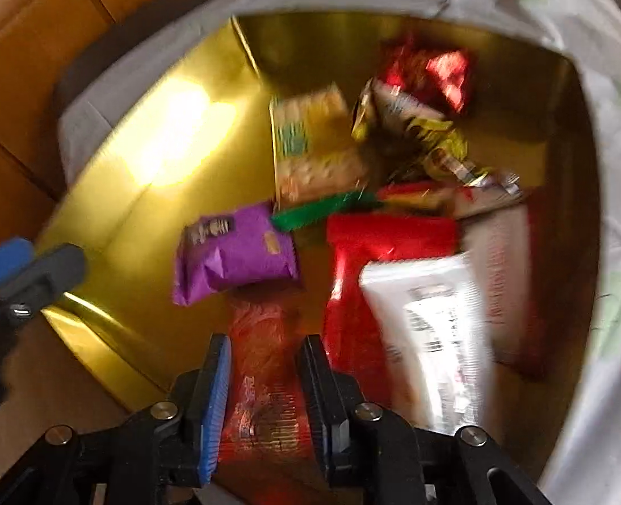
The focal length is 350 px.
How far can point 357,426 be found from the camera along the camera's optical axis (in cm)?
7.6

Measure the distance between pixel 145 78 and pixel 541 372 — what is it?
434mm

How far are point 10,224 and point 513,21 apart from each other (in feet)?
3.366

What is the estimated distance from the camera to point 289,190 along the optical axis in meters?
0.177

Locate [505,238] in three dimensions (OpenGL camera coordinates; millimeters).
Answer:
(88, 6, -139)

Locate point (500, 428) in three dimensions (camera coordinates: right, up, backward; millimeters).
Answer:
(84, -74, -120)

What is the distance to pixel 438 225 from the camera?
0.498ft

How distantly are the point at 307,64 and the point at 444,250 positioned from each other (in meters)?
0.204

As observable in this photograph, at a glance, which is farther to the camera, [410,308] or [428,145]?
[428,145]

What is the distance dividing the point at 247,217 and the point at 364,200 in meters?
0.059

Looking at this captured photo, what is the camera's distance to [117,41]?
1.511 feet

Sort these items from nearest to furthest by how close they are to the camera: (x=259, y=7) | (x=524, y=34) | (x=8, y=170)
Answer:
1. (x=524, y=34)
2. (x=259, y=7)
3. (x=8, y=170)

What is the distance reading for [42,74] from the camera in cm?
50.1

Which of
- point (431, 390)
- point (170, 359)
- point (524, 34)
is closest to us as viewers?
point (431, 390)

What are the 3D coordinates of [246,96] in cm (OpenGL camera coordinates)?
(-4.9, 12.8, -26.3)

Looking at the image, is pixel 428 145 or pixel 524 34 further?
pixel 524 34

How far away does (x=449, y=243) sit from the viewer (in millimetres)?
147

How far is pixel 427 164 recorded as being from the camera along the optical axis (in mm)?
138

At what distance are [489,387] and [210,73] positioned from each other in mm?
285

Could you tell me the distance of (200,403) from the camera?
0.253 feet

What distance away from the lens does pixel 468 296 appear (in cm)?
12.3

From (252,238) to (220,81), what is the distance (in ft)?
0.596

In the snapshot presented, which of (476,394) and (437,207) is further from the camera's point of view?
(437,207)
